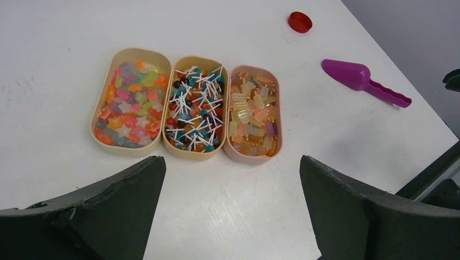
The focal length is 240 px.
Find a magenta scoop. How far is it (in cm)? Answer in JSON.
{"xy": [350, 73], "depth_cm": 55.7}
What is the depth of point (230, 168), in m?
0.413
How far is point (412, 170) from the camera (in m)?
0.520
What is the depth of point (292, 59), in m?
0.563
